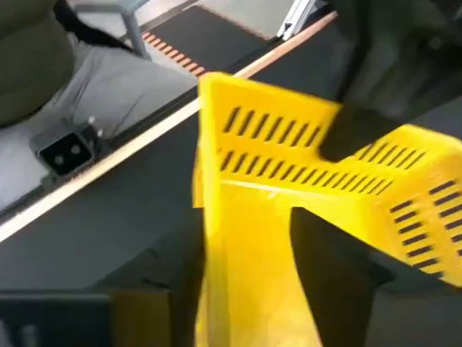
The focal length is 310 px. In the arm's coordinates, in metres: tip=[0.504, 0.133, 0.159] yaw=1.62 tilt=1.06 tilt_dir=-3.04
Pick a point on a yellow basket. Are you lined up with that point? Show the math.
Yellow basket: at (406, 194)
Going straight down, the gripper lands at: (261, 279)
Error right in the image ≈ 0.092 m
Error up in the image ≈ 0.057 m
Image right, in the arm's axes = (cos(yaw), sin(yaw)) = (cos(1.62), sin(1.62)) = (-0.049, 0.999)
Image up, in the arm's axes = (-sin(yaw), cos(yaw)) = (-0.999, -0.049)
Move = error right · image right + error up · image up = 0.092 · (-0.049, 0.999) + 0.057 · (-0.999, -0.049) = (-0.061, 0.089) m
Goal = tip + move = (0.504, 0.133) + (-0.061, 0.089) = (0.443, 0.222) m
Length of the move = √((-0.061)² + 0.089²) = 0.108 m
Lined up (within 0.02 m)? 0.108 ≥ 0.02, so no
